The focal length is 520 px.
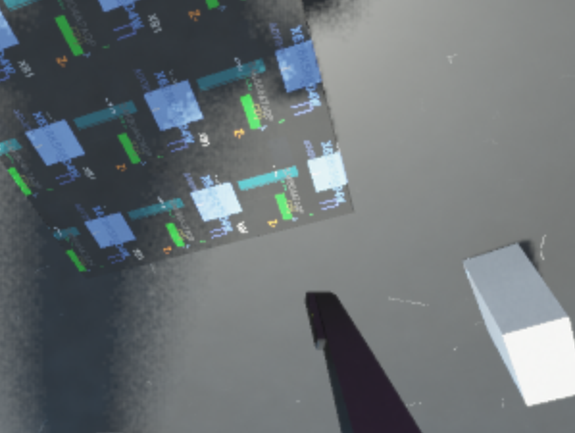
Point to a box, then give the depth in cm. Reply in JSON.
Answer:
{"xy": [147, 72], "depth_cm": 20.1}

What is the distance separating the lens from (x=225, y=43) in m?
0.198

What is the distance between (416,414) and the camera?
52.6cm

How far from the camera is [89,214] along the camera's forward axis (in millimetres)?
247

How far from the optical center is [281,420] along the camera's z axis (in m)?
0.513

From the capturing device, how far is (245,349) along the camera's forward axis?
0.433 meters

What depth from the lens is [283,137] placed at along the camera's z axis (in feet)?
0.763

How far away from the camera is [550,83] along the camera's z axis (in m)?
0.300
